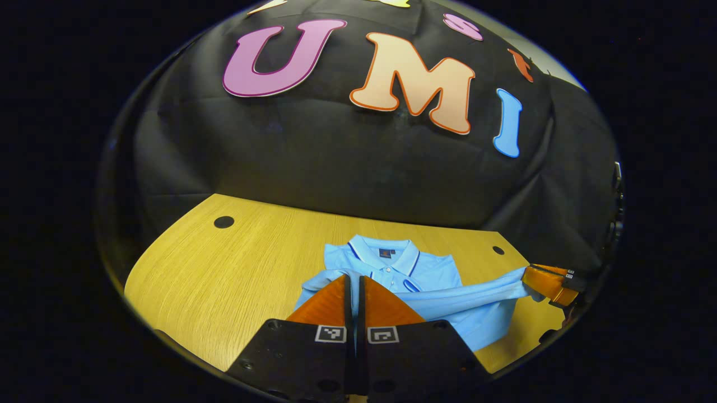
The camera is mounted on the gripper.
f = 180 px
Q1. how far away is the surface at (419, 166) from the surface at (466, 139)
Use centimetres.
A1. 17.2 cm

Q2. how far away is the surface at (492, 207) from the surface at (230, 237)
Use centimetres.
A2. 78.0 cm

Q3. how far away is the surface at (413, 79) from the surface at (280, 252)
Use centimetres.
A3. 52.4 cm

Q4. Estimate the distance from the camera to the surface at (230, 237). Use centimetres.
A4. 28.9 cm

